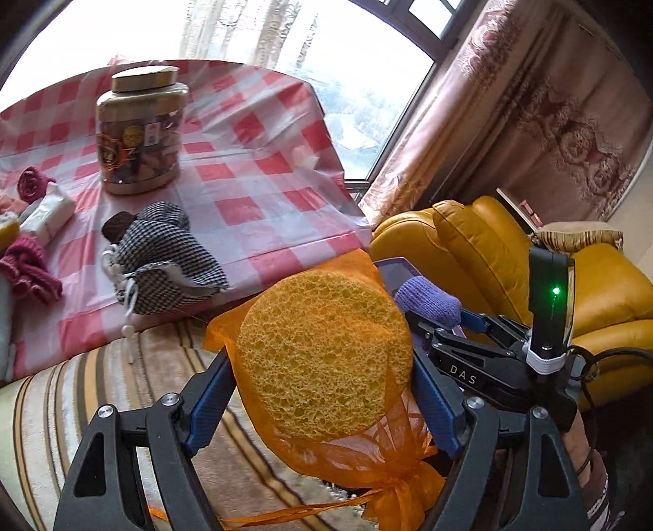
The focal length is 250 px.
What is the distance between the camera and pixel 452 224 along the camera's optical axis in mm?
555

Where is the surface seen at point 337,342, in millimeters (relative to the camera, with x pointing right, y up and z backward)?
(6, -24, -97)

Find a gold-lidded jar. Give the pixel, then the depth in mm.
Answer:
[139,131], 198 mm

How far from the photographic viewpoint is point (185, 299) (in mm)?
182

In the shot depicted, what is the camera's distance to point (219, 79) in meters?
0.446

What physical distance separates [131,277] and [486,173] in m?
1.838

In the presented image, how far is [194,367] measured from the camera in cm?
15.5

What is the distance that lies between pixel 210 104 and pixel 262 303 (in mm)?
579

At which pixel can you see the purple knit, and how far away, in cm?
(429, 300), 22.0 cm

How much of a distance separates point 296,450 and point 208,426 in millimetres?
39

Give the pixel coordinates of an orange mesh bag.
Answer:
(323,351)

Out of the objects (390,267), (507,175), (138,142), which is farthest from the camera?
(507,175)

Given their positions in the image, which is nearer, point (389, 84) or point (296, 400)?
point (296, 400)

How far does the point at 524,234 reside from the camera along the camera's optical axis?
923 millimetres

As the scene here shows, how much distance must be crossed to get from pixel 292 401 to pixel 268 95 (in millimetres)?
522

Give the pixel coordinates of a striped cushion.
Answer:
(82, 388)

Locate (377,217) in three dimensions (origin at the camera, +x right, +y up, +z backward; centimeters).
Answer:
(29.8, 34.5, -129.4)

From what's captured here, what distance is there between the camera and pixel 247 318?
10.3 centimetres

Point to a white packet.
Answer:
(45,215)

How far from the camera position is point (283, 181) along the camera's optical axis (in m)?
0.397

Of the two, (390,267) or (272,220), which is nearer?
(272,220)

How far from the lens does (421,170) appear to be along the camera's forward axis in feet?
3.569

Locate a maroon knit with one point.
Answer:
(25, 266)
